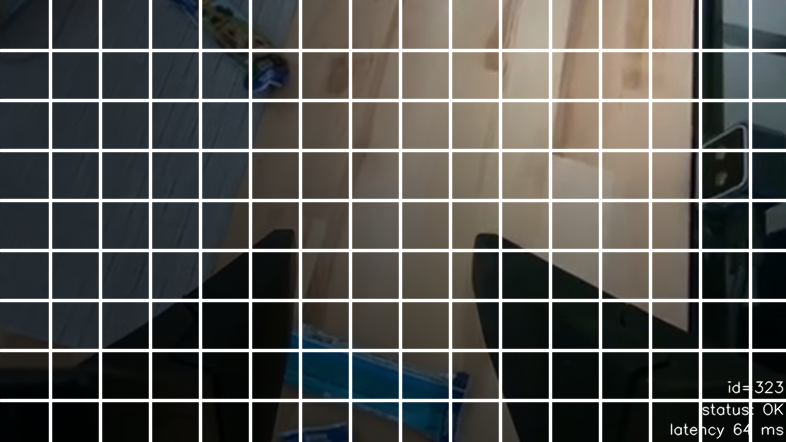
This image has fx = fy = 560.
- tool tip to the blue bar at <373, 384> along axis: 15.3 cm.
